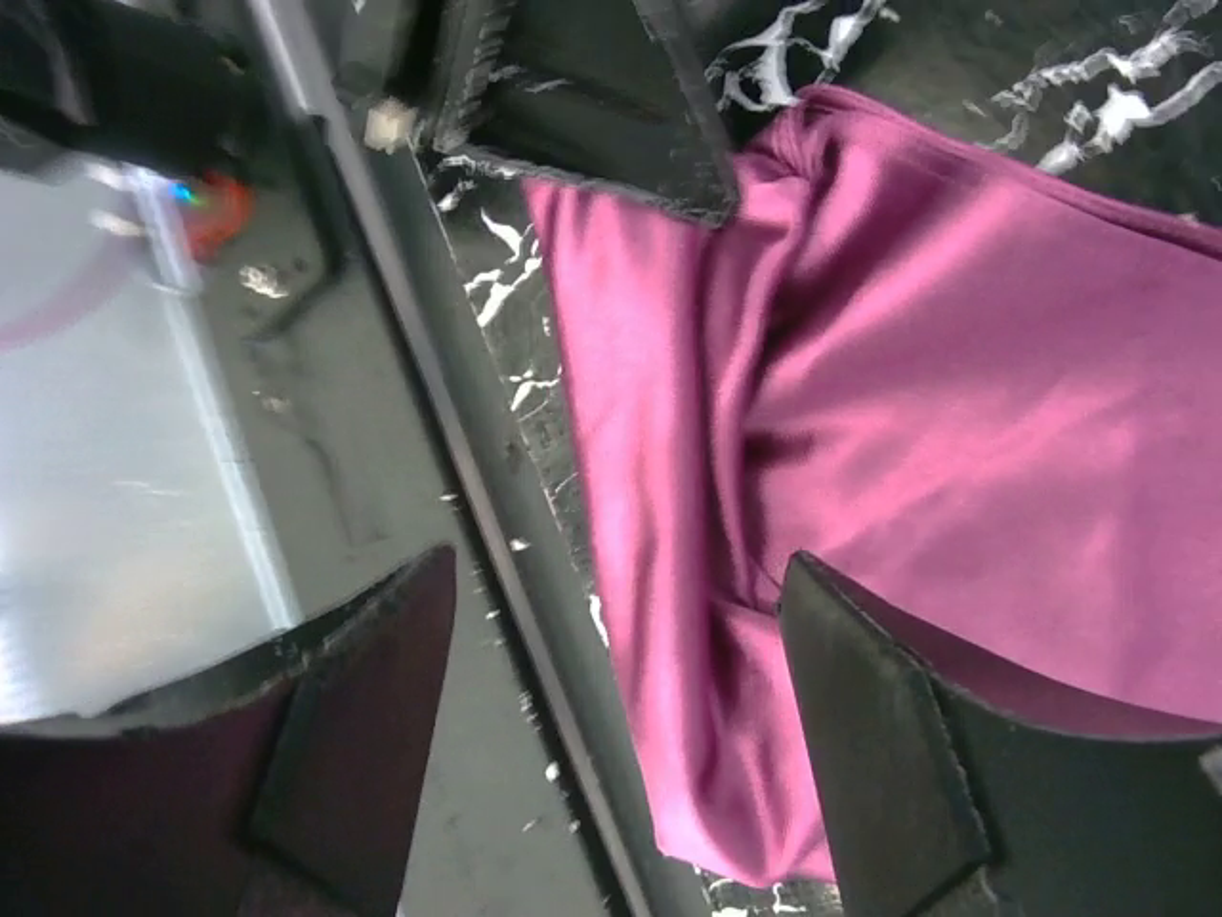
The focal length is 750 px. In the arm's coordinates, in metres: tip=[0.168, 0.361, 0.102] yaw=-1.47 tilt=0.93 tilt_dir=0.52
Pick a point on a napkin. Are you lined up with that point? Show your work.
Napkin: pixel (917, 423)
Spot straight below the gripper: (749, 519)
Gap right in the picture ≈ 0.046 m
Gap up in the picture ≈ 0.028 m
Picture right, in the arm's axes = (cos(yaw), sin(yaw)) = (cos(-1.47), sin(-1.47)) = (0.101, -0.995)
Picture up, in the arm's axes = (-sin(yaw), cos(yaw)) = (0.995, 0.101)
Move = gap right × picture right + gap up × picture up = 0.046 × (0.101, -0.995) + 0.028 × (0.995, 0.101) = (0.033, -0.043) m
Goal = tip + move = (0.168, 0.361) + (0.033, -0.043) = (0.201, 0.318) m
Length of the move = √(0.033² + (-0.043)²) = 0.054 m
Lined up (within 0.02 m)? 0.054 ≥ 0.02, so no
